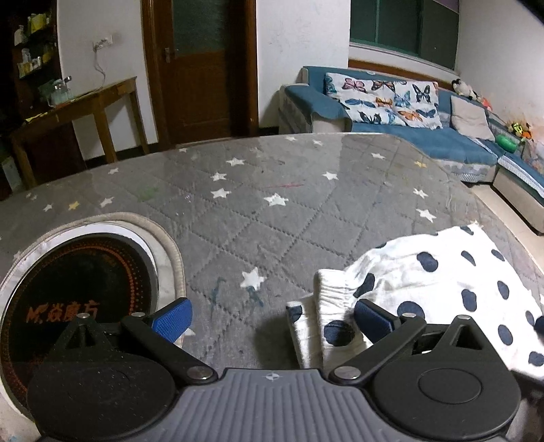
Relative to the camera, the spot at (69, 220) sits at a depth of 28.1 centimeters.
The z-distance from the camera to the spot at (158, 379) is 5.2 centimeters.
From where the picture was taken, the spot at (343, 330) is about 13.2 centimeters away.
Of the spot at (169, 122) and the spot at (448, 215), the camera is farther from the spot at (169, 122).
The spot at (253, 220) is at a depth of 27.0 centimeters.
